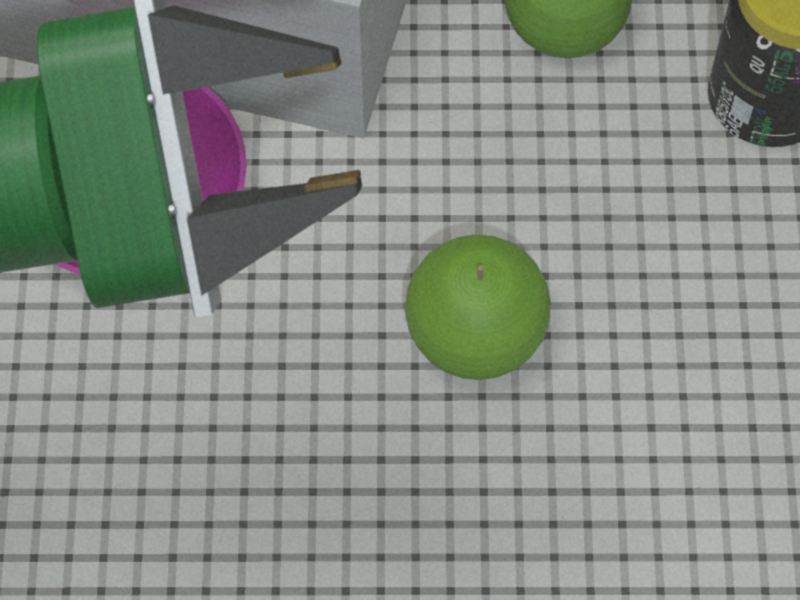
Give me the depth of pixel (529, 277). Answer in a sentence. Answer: It's roughly 93.9 centimeters from the lens.
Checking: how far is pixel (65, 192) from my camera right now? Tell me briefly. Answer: Roughly 62.0 centimeters from the viewpoint.
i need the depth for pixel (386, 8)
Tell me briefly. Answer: Approximately 100.6 centimeters.
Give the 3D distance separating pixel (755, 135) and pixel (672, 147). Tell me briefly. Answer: Estimated: 4.2 centimeters.
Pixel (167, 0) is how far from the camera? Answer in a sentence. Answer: Its depth is about 96.3 centimeters.
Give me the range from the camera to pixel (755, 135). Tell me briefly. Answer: Maybe 101.7 centimeters.
